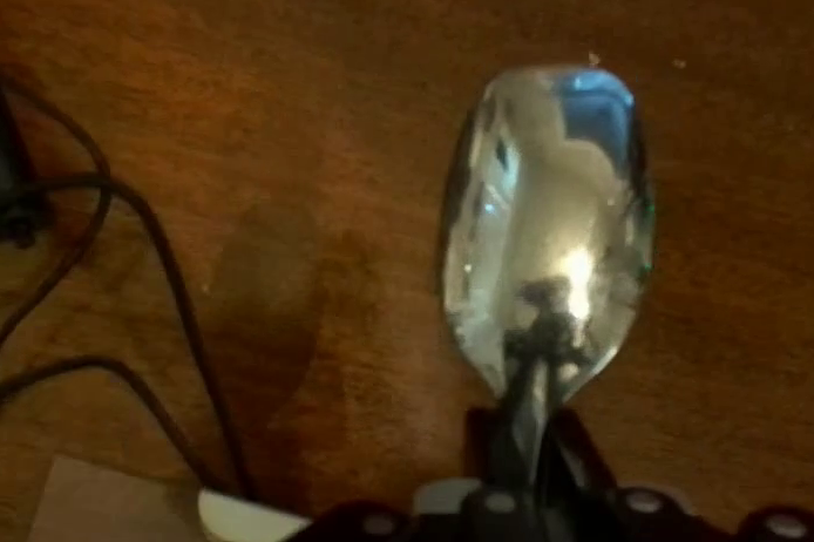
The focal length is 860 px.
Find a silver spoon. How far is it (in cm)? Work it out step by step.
Position in the image: (550, 209)
Endpoints: (542, 437), (551, 69)
Span in the image = √((551 − 542)² + (437 − 69)²) = 368 px
Real span ≈ 6.7 cm
Depth = focal length × real span / span in the image = 860 × 6.7 / 368 = 15.7 cm
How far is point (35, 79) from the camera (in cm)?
26.9
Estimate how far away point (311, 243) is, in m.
0.285
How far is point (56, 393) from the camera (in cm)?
27.4
